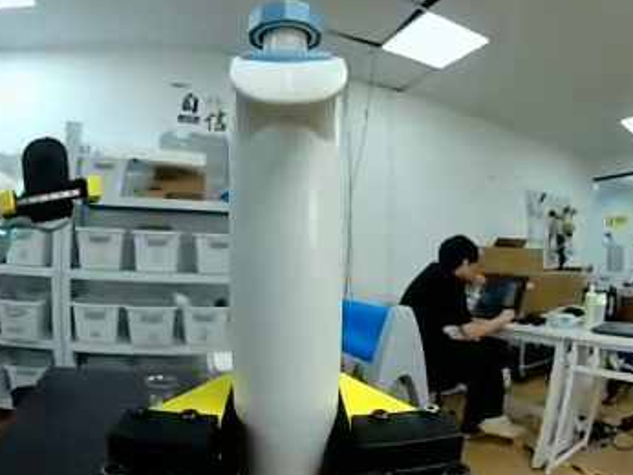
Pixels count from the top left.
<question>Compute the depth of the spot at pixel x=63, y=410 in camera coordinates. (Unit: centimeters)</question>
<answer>About 58.5 centimeters.</answer>
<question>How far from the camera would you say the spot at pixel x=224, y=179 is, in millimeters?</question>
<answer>About 2691 millimeters.</answer>
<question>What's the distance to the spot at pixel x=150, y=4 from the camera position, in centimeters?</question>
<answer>About 199.0 centimeters.</answer>
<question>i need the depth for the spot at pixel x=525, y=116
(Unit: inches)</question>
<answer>About 145.4 inches.</answer>
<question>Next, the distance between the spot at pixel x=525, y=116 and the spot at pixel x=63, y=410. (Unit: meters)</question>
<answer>About 4.534 meters.</answer>
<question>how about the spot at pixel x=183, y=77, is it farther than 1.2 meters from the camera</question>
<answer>Yes.</answer>
